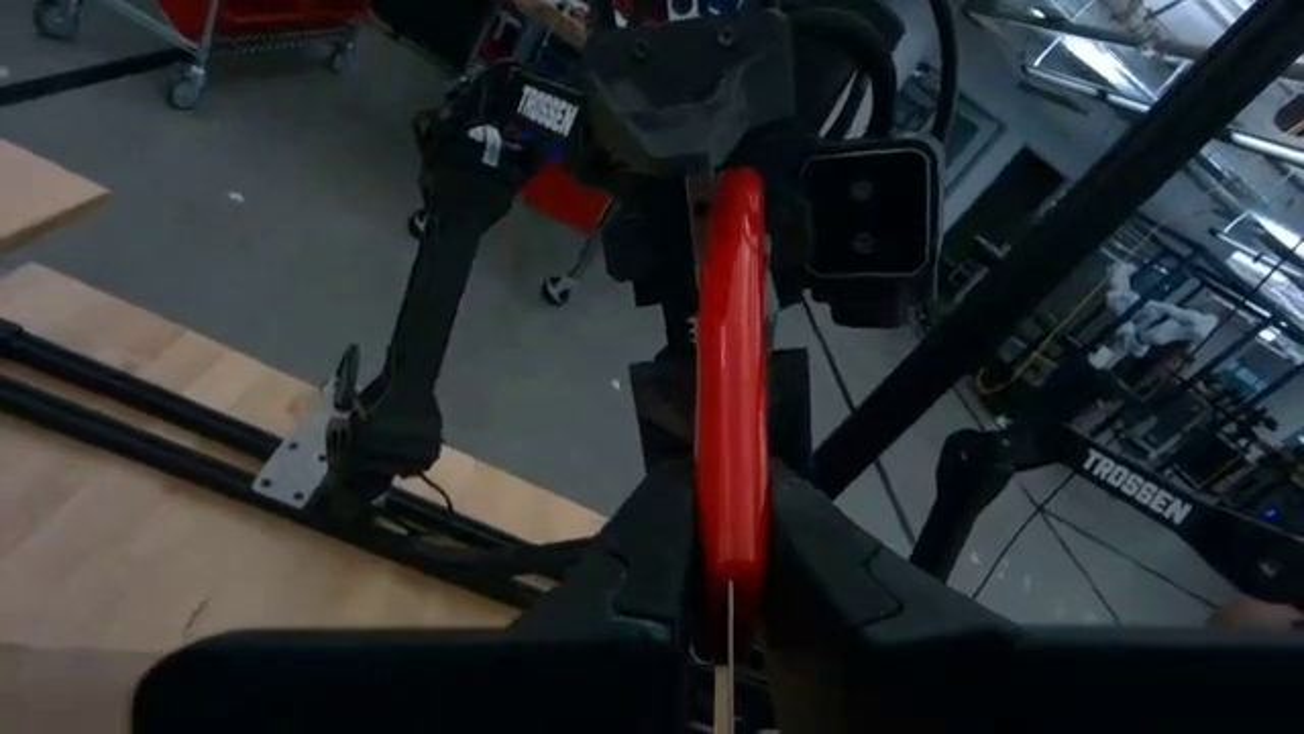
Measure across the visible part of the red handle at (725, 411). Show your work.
Real size ~ 1.1 cm
Endpoints: (697, 411), (767, 411)
Size in the image = 767 - 697 = 70 px
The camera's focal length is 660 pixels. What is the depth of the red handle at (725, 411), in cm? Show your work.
Distance from the camera = focal length * real size / size in the image = 660 * 1.1 / 70 = 10.4 cm
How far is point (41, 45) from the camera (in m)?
2.01
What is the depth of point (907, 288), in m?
0.25
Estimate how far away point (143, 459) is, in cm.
57.3
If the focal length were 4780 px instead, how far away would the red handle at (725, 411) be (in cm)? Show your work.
Distance from the camera = focal length * real size / size in the image = 4780 * 1.1 / 70 = 75.1 cm
